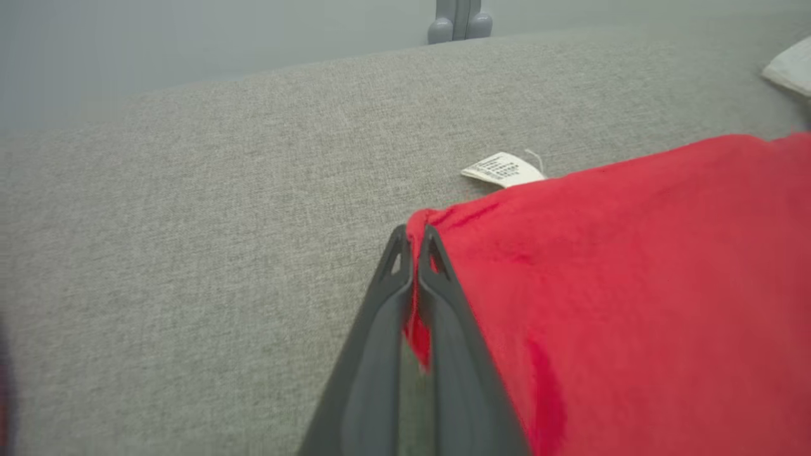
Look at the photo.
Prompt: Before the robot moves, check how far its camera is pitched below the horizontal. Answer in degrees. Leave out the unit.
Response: 59

